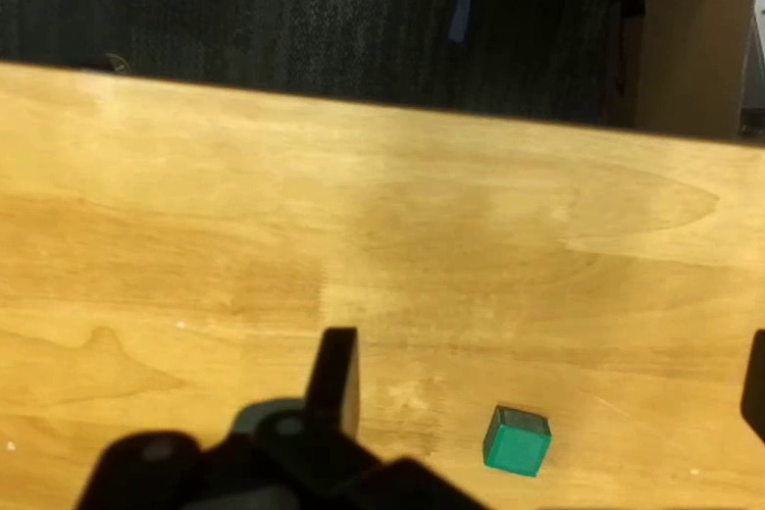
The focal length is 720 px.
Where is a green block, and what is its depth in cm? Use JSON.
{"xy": [519, 443], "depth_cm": 45.4}
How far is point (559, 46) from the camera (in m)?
1.12
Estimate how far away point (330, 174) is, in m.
0.42
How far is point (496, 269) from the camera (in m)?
0.44
